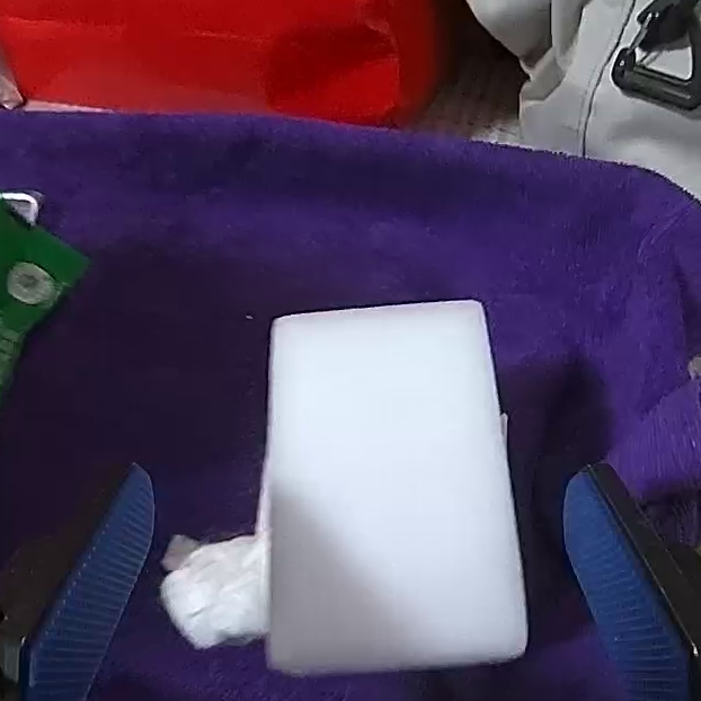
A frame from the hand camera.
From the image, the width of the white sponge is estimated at 5.1 cm.
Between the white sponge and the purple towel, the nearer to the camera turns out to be the white sponge.
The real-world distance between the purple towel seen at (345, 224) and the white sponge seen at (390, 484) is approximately 13.4 cm.
